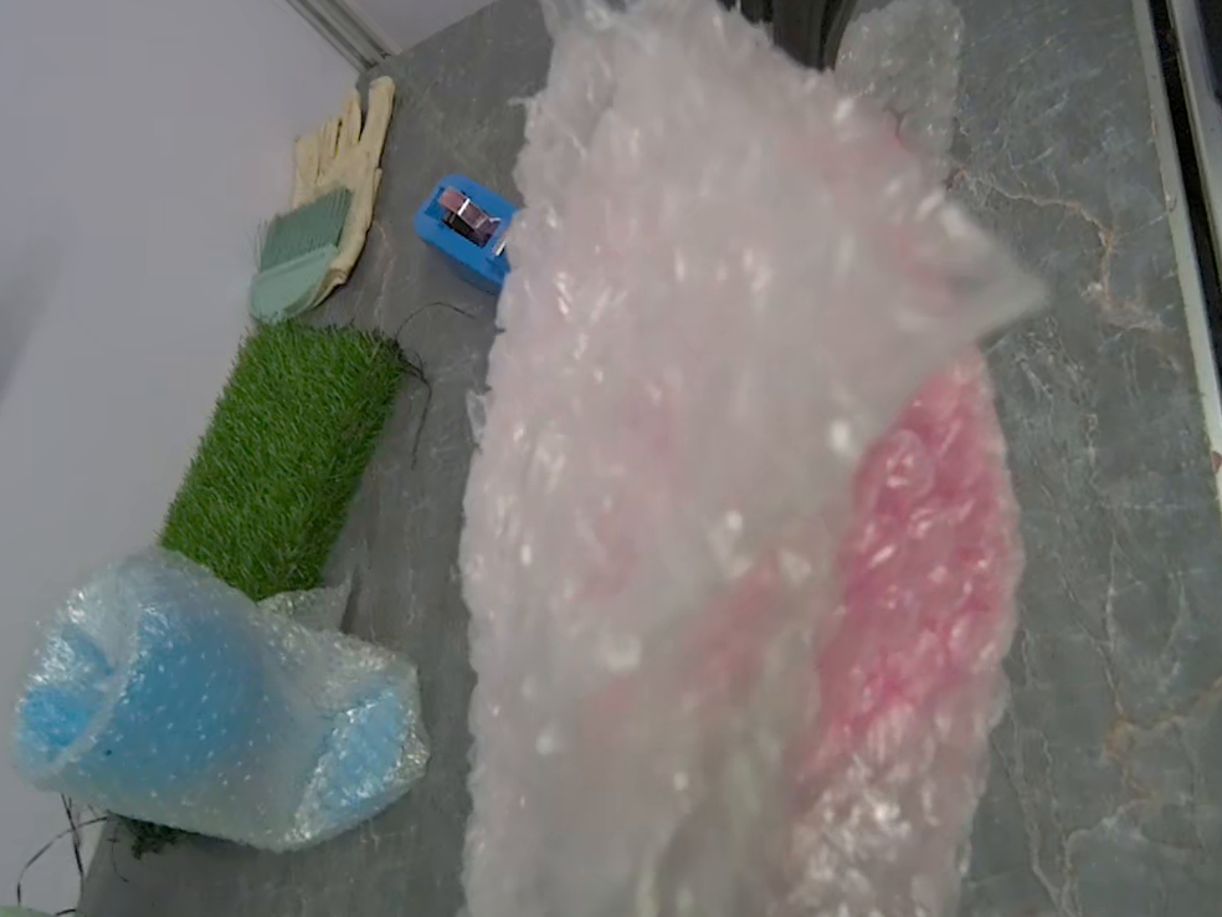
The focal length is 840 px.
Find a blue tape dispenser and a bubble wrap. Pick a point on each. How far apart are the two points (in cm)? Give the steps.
Blue tape dispenser: at (462, 220), depth ~ 59.0 cm
Bubble wrap: at (214, 717), depth ~ 38.4 cm
Difference across the image ~ 26.8 cm
Depth difference = 59.0 - 38.4 = 20.6 cm
Total distance = sqrt(difference across the image**2 + depth difference**2) = sqrt(26.8**2 + 20.6**2) = 33.8 cm
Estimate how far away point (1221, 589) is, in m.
0.302
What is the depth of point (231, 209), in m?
0.801
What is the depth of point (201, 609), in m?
0.387
